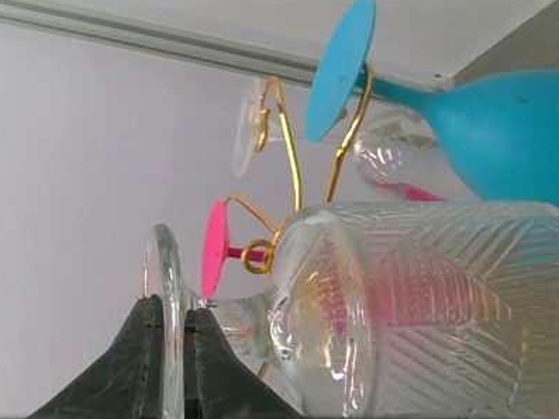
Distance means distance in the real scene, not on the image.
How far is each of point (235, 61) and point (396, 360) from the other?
0.747 metres

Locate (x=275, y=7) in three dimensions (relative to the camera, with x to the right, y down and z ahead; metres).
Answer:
(-0.009, -0.247, 0.773)

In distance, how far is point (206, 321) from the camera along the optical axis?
0.128 metres

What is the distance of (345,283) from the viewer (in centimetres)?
14.8

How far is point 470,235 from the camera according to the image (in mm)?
162

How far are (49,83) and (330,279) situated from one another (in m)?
0.703

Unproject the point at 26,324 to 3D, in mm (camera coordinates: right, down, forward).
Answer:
(-301, 136, 681)

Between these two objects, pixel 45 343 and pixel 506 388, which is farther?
pixel 45 343

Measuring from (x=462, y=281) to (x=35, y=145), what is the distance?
2.247 ft

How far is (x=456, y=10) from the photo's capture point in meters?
0.764

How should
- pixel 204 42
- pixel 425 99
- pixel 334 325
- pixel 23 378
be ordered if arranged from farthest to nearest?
pixel 204 42 → pixel 23 378 → pixel 425 99 → pixel 334 325

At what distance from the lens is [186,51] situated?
822mm

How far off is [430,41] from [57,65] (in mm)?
480

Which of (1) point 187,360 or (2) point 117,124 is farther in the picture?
(2) point 117,124

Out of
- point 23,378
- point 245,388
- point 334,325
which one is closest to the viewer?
point 245,388

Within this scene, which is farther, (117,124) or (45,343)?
(117,124)

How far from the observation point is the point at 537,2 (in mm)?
731

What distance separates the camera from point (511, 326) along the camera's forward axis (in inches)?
6.02

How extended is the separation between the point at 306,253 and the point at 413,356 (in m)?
0.036

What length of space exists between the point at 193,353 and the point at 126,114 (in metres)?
0.724

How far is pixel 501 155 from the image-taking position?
1.066 feet

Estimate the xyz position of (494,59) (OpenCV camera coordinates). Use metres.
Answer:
(0.254, -0.179, 0.792)

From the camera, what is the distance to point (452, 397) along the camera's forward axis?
0.150m
